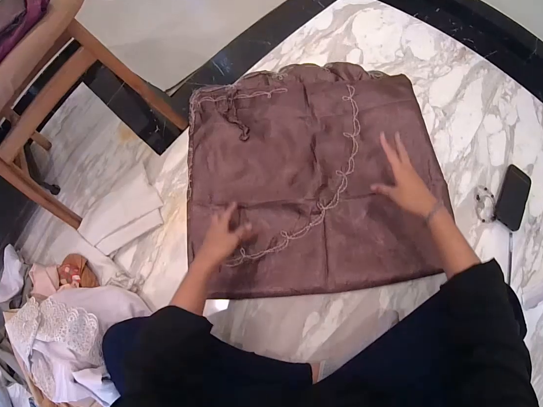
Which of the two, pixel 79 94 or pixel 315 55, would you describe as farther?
pixel 79 94

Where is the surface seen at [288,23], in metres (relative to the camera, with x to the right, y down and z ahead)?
(0.053, -0.577, 0.843)

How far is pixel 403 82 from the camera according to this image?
68.9cm

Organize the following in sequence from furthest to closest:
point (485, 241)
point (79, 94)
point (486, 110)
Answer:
1. point (79, 94)
2. point (486, 110)
3. point (485, 241)

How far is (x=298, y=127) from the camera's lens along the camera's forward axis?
70.0 centimetres

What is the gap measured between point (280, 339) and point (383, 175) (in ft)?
1.355

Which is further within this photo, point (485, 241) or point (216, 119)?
point (216, 119)

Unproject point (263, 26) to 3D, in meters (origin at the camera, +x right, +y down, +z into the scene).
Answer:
(-0.026, -0.575, 0.858)

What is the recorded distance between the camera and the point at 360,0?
33.02 inches

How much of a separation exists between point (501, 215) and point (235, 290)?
2.070ft

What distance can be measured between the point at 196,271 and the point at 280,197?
25.9 centimetres

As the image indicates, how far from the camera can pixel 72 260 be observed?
0.642 metres

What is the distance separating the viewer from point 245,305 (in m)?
0.604

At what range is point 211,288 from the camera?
60.6cm

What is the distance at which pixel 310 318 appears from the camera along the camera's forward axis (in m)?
0.578

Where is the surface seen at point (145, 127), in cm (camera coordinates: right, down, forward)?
(-53.0, -32.3, 117.1)

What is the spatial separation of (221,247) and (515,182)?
0.710 m

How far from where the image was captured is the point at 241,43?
2.782 ft

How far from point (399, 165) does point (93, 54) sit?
64.1cm

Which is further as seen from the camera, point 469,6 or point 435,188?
point 469,6

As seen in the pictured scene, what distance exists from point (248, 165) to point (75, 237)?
1.644 feet

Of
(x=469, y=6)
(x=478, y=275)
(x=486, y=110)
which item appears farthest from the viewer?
(x=469, y=6)

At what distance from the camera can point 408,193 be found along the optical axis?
1.559 ft
